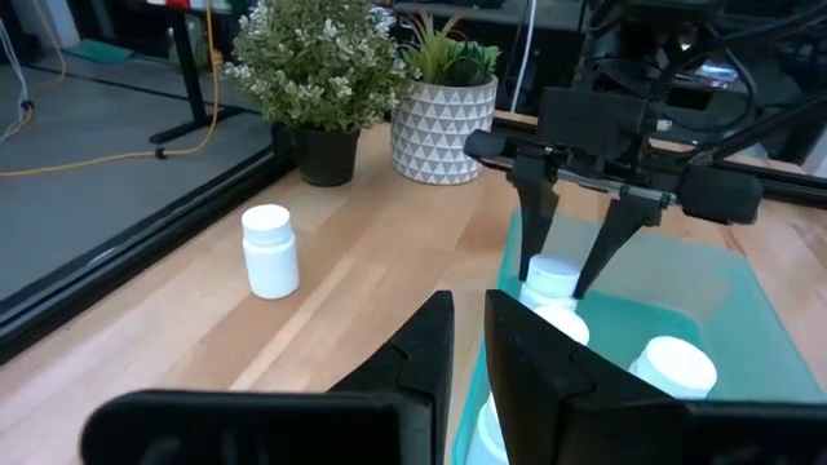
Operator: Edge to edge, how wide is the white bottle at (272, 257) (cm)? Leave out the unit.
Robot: 3.9
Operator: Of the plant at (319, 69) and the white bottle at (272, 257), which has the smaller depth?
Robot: white bottle
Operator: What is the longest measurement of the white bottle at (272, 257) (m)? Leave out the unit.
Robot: 0.078
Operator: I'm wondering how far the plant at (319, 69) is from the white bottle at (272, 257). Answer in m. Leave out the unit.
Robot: 0.199
